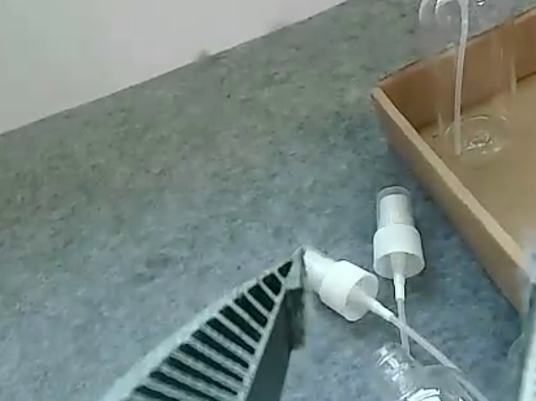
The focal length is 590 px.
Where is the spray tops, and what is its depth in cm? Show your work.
Pixel: (342, 285)
Endpoints: (326, 303), (347, 261)
Size in the image = √((347 - 326)² + (303 - 261)²) = 47 px
Physical size ≈ 2.1 cm
Depth = focal length · physical size / size in the image = 590 · 2.1 / 47 = 26.4 cm
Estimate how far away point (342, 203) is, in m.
0.319
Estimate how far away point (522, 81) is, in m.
0.342
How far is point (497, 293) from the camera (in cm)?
25.6
